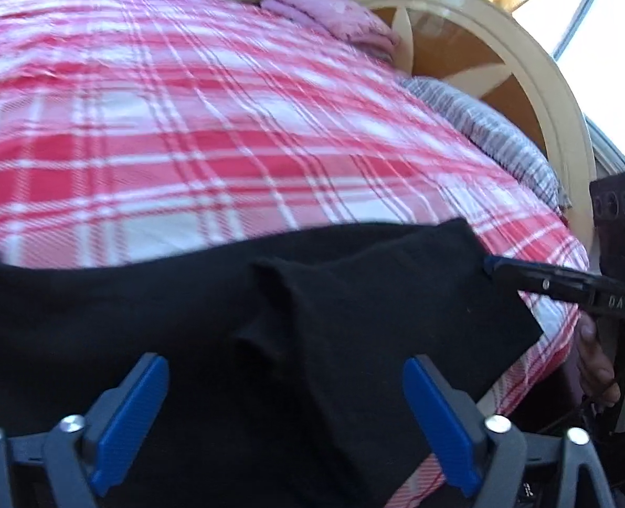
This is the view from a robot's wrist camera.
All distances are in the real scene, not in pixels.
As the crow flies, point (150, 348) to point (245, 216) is 10.6 cm.
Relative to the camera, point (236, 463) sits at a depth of 9.7 cm.
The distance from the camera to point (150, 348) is 10.6 cm.
